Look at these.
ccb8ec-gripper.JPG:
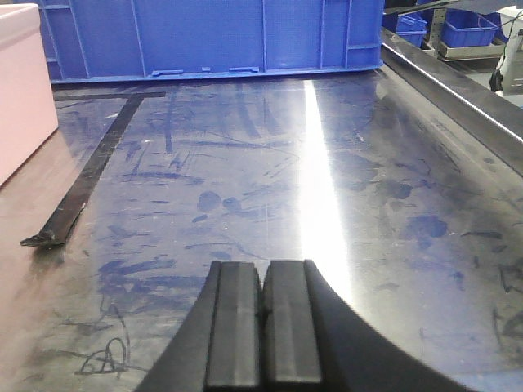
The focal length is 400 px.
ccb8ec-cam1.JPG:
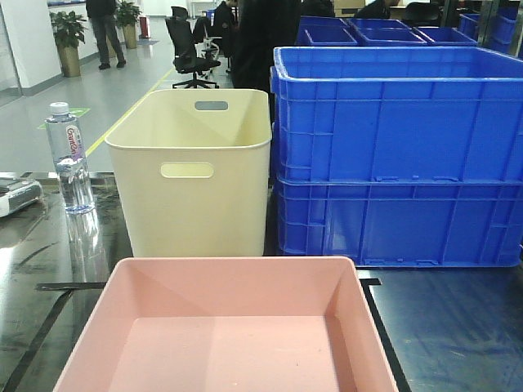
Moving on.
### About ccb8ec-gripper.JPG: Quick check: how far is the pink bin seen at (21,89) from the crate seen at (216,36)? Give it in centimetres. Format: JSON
{"value_cm": 23.5}

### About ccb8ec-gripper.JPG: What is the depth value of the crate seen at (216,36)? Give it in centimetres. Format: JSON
{"value_cm": 47.8}

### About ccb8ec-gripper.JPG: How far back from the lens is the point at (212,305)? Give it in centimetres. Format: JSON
{"value_cm": 9.1}

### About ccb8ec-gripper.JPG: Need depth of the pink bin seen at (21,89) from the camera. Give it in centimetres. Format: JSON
{"value_cm": 31.1}

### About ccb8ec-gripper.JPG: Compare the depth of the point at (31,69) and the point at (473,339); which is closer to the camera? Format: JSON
{"value": "point at (473,339)"}

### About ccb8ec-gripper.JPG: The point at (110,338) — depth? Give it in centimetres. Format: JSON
{"value_cm": 17.8}

